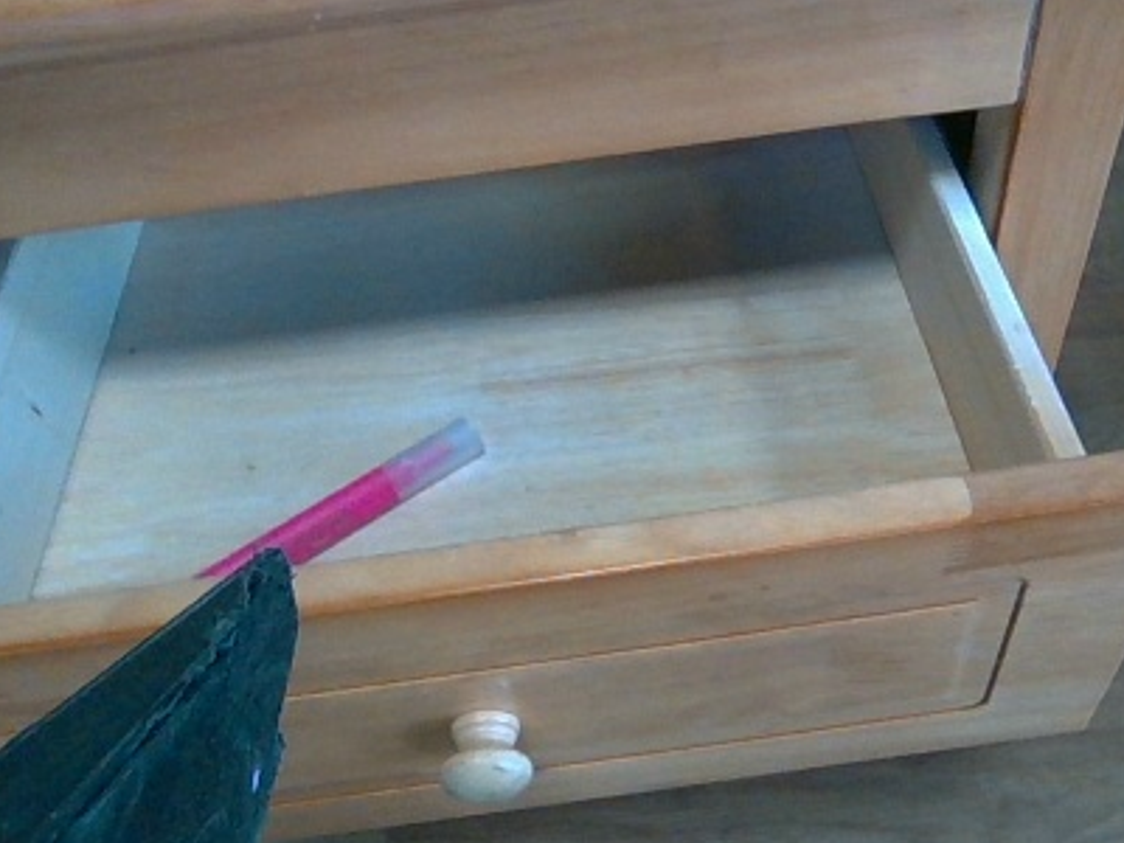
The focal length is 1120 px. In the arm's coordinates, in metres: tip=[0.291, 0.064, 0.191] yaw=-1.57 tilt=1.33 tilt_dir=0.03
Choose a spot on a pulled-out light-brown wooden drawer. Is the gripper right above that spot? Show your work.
Pulled-out light-brown wooden drawer: at (864, 628)
Spot straight below the gripper: (753, 783)
Error right in the image ≈ 0.028 m
Error up in the image ≈ 0.100 m
Image right, in the arm's axes = (cos(yaw), sin(yaw)) = (cos(-1.57), sin(-1.57)) = (0.001, -1.000)
Image up, in the arm's axes = (-sin(yaw), cos(yaw)) = (1.000, 0.001)
Move = error right × image right + error up × image up = 0.028 × (0.001, -1.000) + 0.100 × (1.000, 0.001) = (0.100, -0.028) m
Goal = tip + move = (0.291, 0.064) + (0.100, -0.028) = (0.391, 0.036) m
Distance to move = √(0.100² + (-0.028)²) = 0.104 m
Lined up (within 0.02 m)? 0.104 ≥ 0.02, so no
